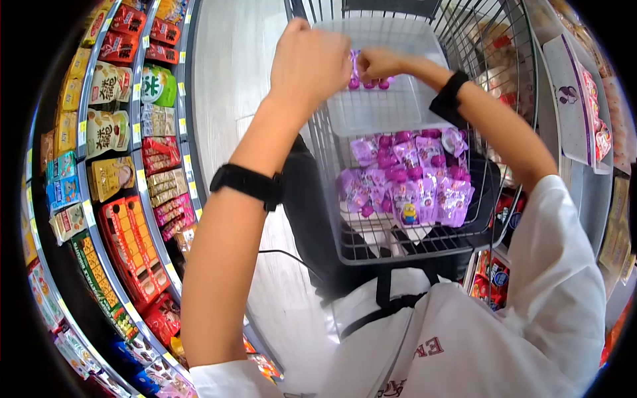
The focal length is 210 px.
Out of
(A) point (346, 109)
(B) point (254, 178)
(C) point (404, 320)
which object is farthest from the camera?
(A) point (346, 109)

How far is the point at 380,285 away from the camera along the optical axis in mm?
436

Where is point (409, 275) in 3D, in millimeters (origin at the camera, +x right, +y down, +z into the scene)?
(183, 162, 449)

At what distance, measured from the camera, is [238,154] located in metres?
0.17

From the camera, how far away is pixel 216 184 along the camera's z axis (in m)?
0.15

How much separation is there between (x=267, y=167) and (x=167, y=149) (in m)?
0.94

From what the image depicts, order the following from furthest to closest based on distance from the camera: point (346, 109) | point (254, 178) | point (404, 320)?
point (346, 109) → point (404, 320) → point (254, 178)

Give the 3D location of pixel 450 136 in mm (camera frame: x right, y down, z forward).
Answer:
(269, -165, 396)

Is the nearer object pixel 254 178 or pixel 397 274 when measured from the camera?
pixel 254 178

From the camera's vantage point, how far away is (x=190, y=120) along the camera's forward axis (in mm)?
867

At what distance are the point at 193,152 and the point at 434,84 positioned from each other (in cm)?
123.5

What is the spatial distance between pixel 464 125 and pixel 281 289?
4.338 ft

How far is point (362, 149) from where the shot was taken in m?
0.51

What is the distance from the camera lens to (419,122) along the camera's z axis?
51.8cm

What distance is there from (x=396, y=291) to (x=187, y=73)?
4.626 feet

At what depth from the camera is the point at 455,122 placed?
27.1 centimetres

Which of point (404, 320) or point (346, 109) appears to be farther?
point (346, 109)

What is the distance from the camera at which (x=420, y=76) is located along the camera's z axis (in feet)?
0.86

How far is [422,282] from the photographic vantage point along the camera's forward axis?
1.430ft

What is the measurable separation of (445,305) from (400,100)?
0.53 m

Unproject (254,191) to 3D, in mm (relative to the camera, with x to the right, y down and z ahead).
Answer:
(-63, -14, 154)

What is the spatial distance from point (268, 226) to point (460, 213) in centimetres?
93.7
